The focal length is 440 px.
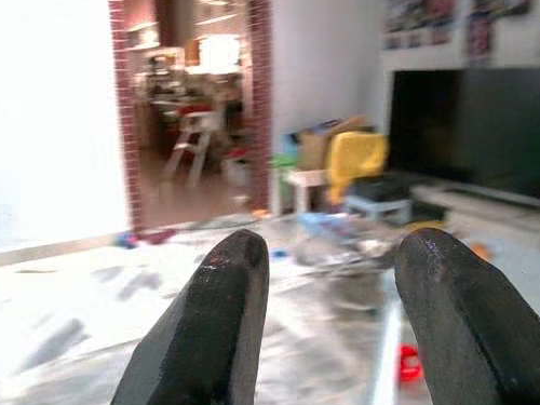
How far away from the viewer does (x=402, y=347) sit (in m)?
1.331

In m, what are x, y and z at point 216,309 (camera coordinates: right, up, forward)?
(-0.008, -0.016, 0.066)

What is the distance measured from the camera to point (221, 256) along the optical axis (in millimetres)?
81

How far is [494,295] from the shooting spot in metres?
0.065

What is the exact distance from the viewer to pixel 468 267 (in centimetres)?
7.2

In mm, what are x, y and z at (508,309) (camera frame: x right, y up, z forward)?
(35, -16, 62)

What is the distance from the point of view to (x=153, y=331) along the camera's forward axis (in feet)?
0.221

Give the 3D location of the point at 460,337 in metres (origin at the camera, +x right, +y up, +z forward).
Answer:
(0.030, -0.021, 0.067)

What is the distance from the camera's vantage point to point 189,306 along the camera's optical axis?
0.066 metres

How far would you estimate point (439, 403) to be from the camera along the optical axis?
8.6 centimetres

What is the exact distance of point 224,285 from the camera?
0.228 ft

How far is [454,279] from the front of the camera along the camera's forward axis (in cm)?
7.2
